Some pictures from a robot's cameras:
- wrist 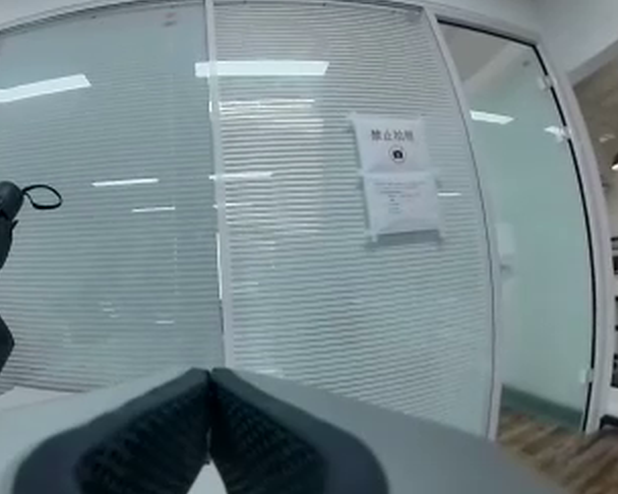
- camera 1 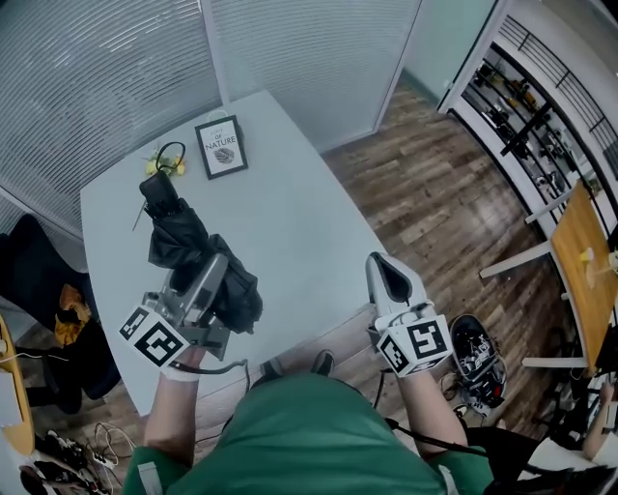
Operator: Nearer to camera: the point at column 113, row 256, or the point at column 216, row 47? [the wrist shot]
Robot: Closer: the point at column 113, row 256
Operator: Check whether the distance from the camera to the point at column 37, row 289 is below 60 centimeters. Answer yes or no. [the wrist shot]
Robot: no
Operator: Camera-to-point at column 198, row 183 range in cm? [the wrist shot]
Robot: About 101.4 centimeters.
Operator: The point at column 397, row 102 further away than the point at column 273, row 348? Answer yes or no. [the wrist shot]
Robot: yes
